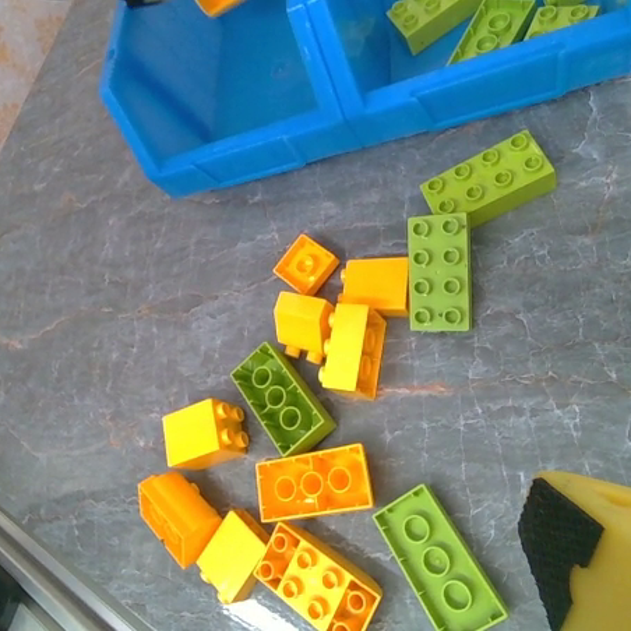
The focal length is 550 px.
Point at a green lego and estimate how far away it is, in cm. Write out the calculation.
Pixel: (489, 176)
Edge pixels: (475, 155), (504, 213)
Apparent span = sqrt((504 - 475)^2 + (213 - 155)^2) = 65 px
True span ≈ 3.6 cm
Depth = focal length * true span / apparent span = 550 * 3.6 / 65 = 30.5 cm
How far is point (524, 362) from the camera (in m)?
0.28
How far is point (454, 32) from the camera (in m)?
0.36
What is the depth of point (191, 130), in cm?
43.2
